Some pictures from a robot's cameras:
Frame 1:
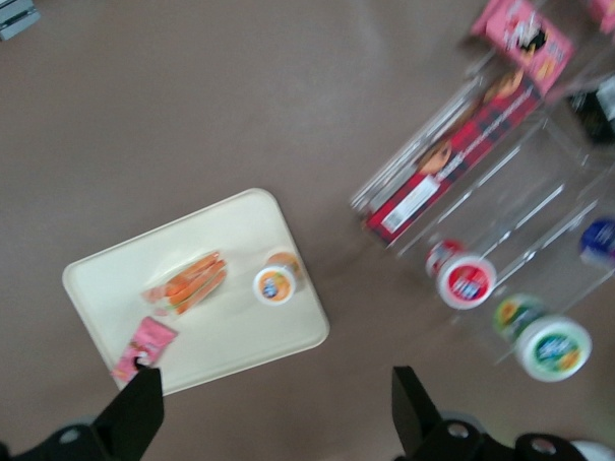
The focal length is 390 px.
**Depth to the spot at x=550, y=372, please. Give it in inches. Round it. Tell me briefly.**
I'd say 14in.

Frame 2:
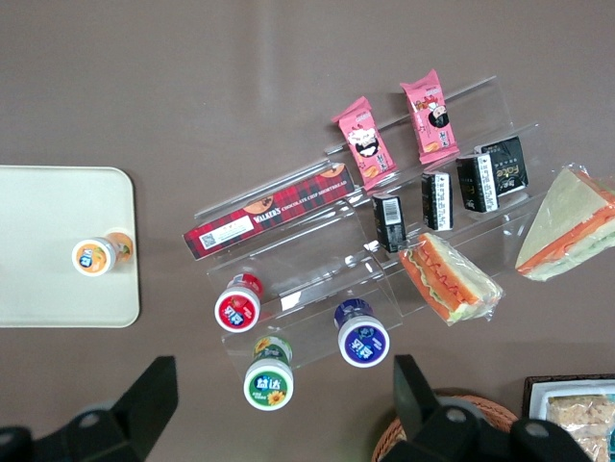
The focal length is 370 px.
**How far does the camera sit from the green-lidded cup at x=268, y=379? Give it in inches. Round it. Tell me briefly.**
16in, roughly.

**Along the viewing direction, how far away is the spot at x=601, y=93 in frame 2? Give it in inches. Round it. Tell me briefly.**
The spot at x=601, y=93 in frame 2 sits about 24in away.

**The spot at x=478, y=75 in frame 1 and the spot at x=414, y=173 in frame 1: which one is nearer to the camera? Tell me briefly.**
The spot at x=414, y=173 in frame 1 is nearer the lens.

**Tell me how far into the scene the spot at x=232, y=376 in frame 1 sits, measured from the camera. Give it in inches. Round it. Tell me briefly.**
Around 25in.

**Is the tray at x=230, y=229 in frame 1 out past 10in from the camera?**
Yes.

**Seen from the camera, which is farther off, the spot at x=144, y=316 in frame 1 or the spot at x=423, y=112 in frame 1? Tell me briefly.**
The spot at x=144, y=316 in frame 1 is further away.

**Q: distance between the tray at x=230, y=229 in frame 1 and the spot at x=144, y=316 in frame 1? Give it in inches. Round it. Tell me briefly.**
approx 8in

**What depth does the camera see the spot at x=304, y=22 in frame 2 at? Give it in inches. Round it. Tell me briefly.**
The spot at x=304, y=22 in frame 2 sits about 22in away.

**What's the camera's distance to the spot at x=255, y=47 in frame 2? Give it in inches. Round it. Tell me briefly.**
Somewhere near 22in.

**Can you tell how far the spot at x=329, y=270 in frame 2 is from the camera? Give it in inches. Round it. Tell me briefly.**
Close to 24in.

